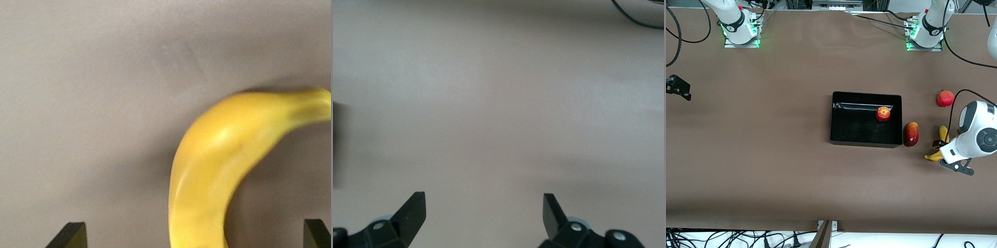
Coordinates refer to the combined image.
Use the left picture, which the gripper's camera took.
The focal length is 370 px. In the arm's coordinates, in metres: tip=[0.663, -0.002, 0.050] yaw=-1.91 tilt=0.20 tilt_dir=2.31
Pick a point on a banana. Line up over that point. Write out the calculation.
Banana: at (214, 200)
Where the gripper would land: (205, 198)
Offset right in the picture ≈ 0.005 m
Offset up in the picture ≈ -0.001 m
Picture right, in the arm's axes = (cos(yaw), sin(yaw)) = (cos(-1.91), sin(-1.91)) = (-0.333, -0.943)
Picture up, in the arm's axes = (-sin(yaw), cos(yaw)) = (0.943, -0.333)
Move = offset right × picture right + offset up × picture up = 0.005 × (-0.333, -0.943) + (-0.001) × (0.943, -0.333) = (-0.003, -0.004) m
Goal = tip + move = (0.663, -0.002) + (-0.003, -0.004) = (0.660, -0.006) m
Length of the move = √((-0.003)² + (-0.004)²) = 0.005 m
Lined up before moving (within 0.02 m)? 0.005 < 0.02, so yes
